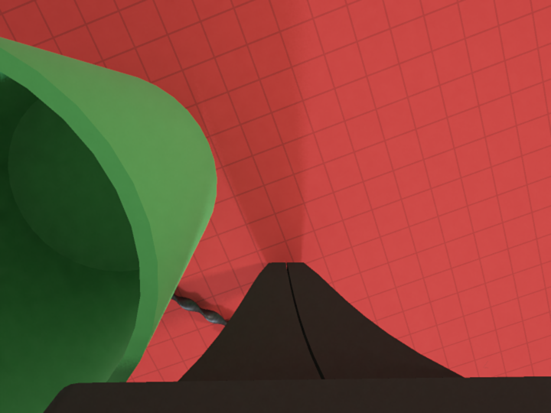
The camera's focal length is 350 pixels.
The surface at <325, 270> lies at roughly 14.6 cm from the camera.
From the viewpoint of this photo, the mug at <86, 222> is 13.3 cm away.
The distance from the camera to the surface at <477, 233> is 14.4 cm.
